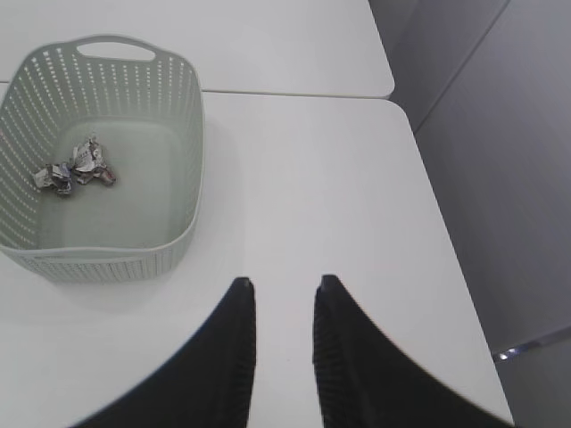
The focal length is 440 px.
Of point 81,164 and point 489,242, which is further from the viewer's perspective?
point 489,242

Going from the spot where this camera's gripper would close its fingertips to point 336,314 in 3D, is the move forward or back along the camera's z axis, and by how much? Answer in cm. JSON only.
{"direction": "back", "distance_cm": 2.7}

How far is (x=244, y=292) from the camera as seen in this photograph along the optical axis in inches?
4.11

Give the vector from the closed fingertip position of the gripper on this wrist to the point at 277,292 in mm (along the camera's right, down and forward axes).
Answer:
(-9, 63, 289)

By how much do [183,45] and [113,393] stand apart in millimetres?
407

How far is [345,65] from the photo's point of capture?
0.60m

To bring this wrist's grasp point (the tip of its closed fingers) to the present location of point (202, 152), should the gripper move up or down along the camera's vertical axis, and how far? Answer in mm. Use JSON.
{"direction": "up", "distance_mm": 64}

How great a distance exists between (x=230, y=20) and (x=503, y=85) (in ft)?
1.26

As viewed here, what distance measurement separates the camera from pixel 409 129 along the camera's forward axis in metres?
0.56

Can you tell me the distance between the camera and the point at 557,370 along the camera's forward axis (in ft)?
1.77

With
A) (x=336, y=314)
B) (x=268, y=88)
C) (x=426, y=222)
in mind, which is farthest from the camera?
(x=268, y=88)

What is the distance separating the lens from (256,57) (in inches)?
22.49

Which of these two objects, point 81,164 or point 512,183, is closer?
point 81,164

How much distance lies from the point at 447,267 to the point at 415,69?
48.7cm

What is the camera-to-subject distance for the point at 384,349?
0.268 ft

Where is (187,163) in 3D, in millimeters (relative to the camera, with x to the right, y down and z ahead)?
(-103, -35, 452)

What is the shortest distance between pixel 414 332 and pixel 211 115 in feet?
1.04

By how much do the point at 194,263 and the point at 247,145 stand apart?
15.3cm

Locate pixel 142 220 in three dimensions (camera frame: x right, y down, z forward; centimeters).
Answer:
(-13.8, 2.2, 41.9)

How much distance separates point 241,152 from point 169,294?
0.18 m

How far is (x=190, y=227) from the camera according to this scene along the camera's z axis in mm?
326

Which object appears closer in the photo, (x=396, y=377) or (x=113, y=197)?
(x=396, y=377)

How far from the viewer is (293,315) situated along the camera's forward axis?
0.40 m

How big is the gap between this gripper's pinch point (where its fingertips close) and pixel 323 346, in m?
0.02

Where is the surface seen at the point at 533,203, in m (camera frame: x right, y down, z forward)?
(0.314, 0.008, 0.562)

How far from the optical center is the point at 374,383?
7.0 cm

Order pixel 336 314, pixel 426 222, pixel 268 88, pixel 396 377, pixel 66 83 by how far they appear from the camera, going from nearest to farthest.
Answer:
1. pixel 396 377
2. pixel 336 314
3. pixel 66 83
4. pixel 426 222
5. pixel 268 88
